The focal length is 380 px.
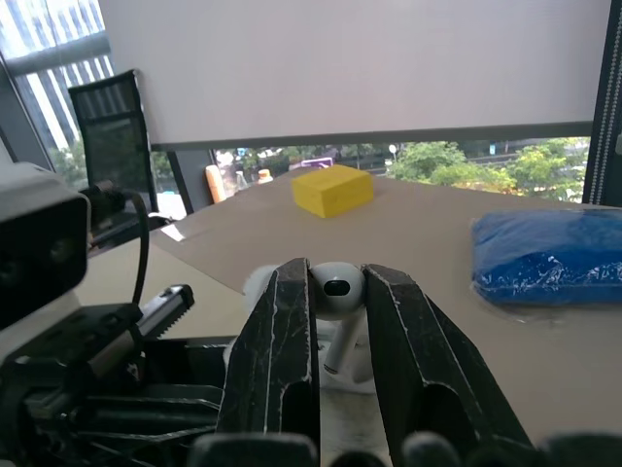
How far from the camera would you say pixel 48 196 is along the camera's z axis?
118 millimetres

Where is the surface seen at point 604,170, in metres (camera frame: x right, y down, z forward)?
(0.433, -0.094, 0.564)

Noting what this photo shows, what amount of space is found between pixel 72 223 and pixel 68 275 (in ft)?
0.062

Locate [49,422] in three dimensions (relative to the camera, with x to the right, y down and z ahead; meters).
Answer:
(-0.075, 0.054, 0.107)

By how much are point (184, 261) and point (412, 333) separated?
500mm

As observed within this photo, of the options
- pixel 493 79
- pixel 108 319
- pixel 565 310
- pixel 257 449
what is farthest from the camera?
pixel 493 79

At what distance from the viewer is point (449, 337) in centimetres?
6.7

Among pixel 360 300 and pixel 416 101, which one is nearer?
pixel 360 300

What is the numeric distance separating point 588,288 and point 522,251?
0.182 feet

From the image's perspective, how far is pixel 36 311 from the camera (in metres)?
0.128

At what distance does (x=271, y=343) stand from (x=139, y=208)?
15.5 cm

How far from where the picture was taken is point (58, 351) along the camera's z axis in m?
0.117

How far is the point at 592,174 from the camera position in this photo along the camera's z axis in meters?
0.571

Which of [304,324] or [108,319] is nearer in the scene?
[304,324]

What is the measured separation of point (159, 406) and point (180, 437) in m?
0.013

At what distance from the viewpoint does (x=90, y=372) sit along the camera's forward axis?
0.392 feet

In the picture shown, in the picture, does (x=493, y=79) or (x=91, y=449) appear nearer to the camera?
(x=91, y=449)

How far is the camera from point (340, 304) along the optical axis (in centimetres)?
9.5

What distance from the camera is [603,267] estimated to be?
29.8 cm

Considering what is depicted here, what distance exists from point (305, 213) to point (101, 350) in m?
0.494

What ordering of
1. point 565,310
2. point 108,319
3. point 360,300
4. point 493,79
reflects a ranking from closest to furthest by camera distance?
point 360,300
point 108,319
point 565,310
point 493,79

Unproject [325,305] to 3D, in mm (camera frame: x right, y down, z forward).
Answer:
(3, 18, 95)

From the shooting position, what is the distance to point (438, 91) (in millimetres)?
796
